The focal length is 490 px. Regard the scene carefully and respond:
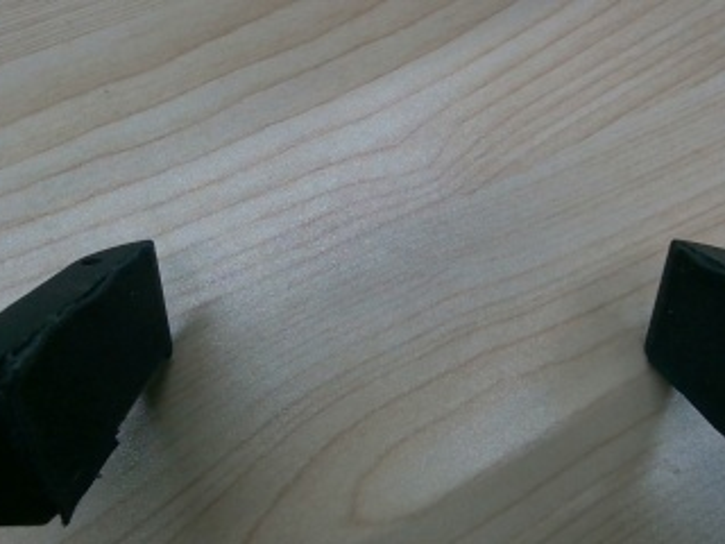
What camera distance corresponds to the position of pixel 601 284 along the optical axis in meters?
0.101

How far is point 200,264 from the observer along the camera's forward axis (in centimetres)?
10.5

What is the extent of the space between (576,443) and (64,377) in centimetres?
8.3

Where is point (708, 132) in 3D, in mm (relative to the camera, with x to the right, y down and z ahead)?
(82, -33, 114)

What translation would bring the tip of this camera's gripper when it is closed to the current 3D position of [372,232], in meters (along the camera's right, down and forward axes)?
(-0.010, -0.011, -0.005)

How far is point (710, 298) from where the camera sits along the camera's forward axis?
0.236 feet

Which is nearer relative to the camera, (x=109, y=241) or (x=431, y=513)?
(x=431, y=513)

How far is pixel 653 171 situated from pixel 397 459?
0.282 ft

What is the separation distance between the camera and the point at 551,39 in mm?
125

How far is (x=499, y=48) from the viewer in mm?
124

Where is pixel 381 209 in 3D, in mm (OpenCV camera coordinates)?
(4, -14, 108)

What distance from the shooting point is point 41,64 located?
0.124 metres

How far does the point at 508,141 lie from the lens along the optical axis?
11.4 centimetres

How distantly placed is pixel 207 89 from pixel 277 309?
6.0 cm

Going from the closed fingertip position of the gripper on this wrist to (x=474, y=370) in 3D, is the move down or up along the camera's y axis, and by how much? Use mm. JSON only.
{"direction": "down", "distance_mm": 17}

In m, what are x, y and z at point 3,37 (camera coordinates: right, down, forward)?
(-0.092, -0.060, 0.127)

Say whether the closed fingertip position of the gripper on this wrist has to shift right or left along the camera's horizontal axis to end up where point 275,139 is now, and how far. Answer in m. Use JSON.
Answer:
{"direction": "left", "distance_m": 0.033}

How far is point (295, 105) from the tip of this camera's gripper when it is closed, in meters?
0.052

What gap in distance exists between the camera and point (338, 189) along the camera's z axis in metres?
0.110

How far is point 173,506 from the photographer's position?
0.289 feet

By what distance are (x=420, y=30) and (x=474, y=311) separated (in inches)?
3.00

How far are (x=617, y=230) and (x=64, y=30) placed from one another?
0.145 metres

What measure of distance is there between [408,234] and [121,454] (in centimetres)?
7.0

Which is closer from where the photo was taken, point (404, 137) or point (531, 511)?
point (531, 511)

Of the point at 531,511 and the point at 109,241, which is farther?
the point at 109,241
